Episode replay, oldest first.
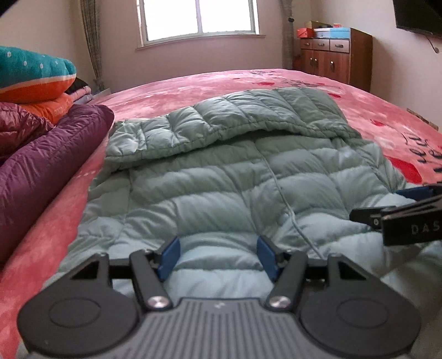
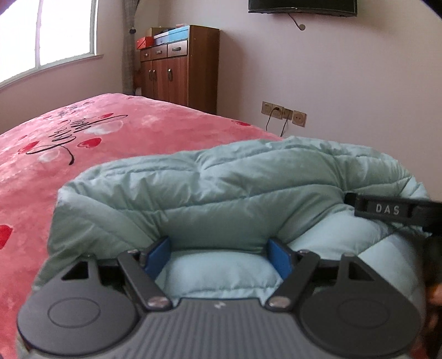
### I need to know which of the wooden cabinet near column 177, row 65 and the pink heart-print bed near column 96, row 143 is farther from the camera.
the wooden cabinet

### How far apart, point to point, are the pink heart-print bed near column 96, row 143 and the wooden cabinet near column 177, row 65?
125 cm

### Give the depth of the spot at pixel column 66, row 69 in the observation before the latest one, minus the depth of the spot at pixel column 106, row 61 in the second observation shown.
-85 cm

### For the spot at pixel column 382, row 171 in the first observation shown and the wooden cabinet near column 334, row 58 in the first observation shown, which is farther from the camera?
the wooden cabinet near column 334, row 58 in the first observation shown

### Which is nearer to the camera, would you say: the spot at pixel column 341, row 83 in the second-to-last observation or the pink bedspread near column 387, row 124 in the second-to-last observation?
the pink bedspread near column 387, row 124 in the second-to-last observation

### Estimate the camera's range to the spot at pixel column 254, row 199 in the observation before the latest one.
17 cm

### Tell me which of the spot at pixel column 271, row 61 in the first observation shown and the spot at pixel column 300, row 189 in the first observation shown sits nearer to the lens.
the spot at pixel column 300, row 189 in the first observation shown

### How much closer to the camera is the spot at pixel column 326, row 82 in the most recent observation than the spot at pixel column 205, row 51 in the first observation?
96 cm

